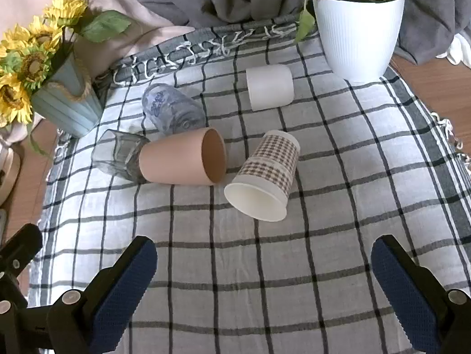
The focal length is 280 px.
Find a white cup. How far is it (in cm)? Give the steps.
Pixel: (271, 86)
Edge pixels: (248, 90), (293, 82)
Apparent span = √((293 − 248)² + (90 − 82)²) = 46 px
Physical span ≈ 6.6 cm
Depth = focal length × physical span ÷ apparent span = 280 × 6.6 ÷ 46 = 40.2 cm
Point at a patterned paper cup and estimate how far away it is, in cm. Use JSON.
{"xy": [258, 191], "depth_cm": 28.6}
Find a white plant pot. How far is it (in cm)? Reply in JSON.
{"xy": [358, 33], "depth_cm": 34.0}
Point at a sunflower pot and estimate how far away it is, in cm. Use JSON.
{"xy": [67, 98], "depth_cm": 41.5}
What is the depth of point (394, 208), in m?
0.305
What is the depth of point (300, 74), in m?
0.464
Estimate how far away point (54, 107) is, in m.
0.404
